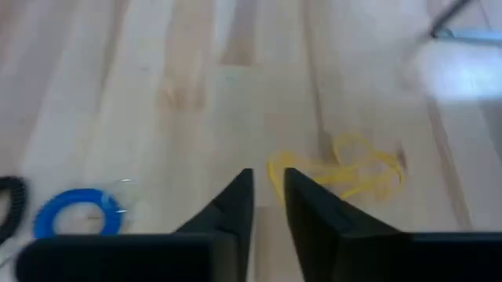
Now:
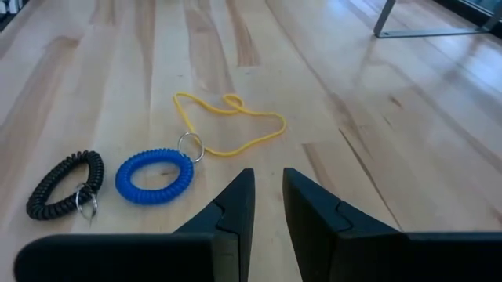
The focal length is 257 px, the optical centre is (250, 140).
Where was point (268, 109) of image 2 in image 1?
[235, 144]
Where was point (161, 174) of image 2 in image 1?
[88, 217]
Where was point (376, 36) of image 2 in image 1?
[432, 35]
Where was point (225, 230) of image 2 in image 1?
on the gripper
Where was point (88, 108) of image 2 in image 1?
[28, 107]
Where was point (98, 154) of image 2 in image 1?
[23, 184]
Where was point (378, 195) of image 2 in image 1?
out of view
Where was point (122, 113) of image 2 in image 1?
[65, 121]
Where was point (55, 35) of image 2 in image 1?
out of view
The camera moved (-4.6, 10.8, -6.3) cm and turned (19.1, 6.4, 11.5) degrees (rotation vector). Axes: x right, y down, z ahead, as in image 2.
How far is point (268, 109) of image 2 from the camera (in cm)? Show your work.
Match in image 1: (235, 144)
Lens distortion: small
With the camera's turn undone = (235, 144) rotated by (-19.1, -6.4, -11.5) degrees = (214, 240)
Disparity in y = 240 - 109 = 131 px
Pixels from centre = 240 - 140 = 100 px
Depth = (focal length * move down - pixels from centre * move ahead) / disparity = (257 * 10.8 - 100 * (-6.3)) / 131 = (2775.6 - (-630)) / 131 = 3405.6 / 131 = 26.0 cm
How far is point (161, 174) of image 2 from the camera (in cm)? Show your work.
Match in image 1: (88, 217)
Lens distortion: small
With the camera's turn undone = (88, 217) rotated by (-19.1, -6.4, -11.5) degrees = (37, 386)
Disparity in y = 386 - 174 = 212 px
Pixels from centre = 386 - 140 = 246 px
Depth = (focal length * move down - pixels from centre * move ahead) / disparity = (257 * 10.8 - 246 * (-6.3)) / 212 = (2775.6 - (-1549.8)) / 212 = 4325.4 / 212 = 20.4 cm
